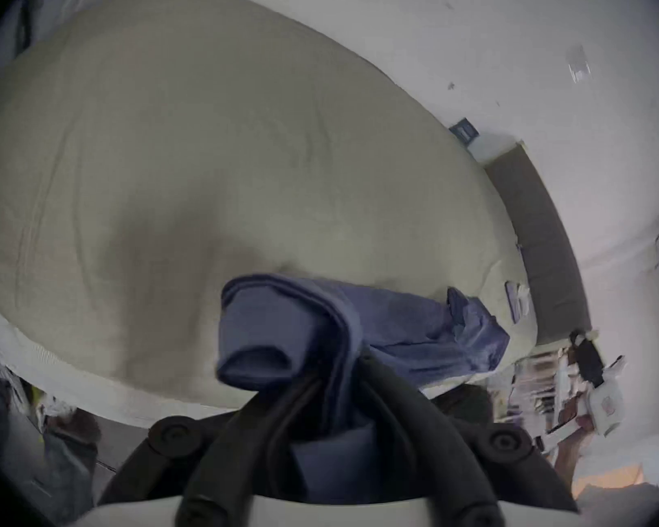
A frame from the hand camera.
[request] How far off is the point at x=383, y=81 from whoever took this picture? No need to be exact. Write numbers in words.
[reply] Seven hundred sixteen millimetres.
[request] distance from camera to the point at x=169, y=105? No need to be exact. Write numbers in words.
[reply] Two hundred nineteen millimetres.
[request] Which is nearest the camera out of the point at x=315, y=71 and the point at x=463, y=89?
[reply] The point at x=315, y=71.
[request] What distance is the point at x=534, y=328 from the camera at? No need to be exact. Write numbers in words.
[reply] Seven hundred twenty millimetres.
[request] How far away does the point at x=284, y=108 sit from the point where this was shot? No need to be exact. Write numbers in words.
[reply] Three hundred thirty-five millimetres.
